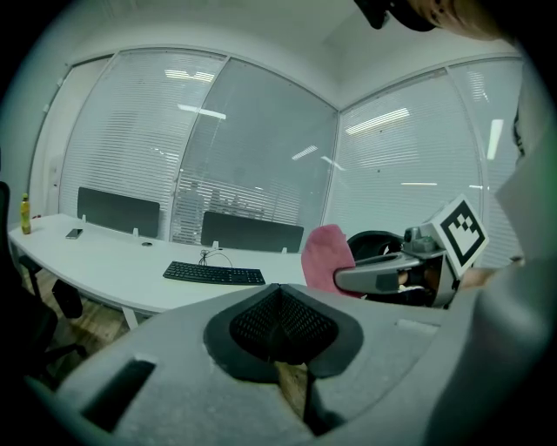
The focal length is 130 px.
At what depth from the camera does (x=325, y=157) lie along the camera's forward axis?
46.09 inches

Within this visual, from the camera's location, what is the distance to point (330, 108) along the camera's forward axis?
1.13 meters

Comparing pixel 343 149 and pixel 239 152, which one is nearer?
pixel 239 152

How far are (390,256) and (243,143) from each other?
103.4 centimetres

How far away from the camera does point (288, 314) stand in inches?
3.48

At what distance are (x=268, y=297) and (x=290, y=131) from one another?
1.22 m

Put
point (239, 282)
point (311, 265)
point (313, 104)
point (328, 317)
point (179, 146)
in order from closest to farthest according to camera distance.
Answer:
point (328, 317) < point (311, 265) < point (239, 282) < point (179, 146) < point (313, 104)

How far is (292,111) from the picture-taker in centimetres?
97.2

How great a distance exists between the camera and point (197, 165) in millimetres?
768

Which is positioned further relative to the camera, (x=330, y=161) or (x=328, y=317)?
(x=330, y=161)

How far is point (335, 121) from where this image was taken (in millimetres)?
1172

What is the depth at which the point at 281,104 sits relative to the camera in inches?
36.32

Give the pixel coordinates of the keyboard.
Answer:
(213,273)

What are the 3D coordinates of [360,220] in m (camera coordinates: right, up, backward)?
(0.630, -0.002, -0.913)

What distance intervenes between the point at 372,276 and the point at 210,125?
113.6cm

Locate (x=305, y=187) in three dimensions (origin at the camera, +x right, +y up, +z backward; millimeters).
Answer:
(233, 290, -1127)

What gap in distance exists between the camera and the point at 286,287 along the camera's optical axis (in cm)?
9.7

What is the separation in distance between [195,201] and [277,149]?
729mm
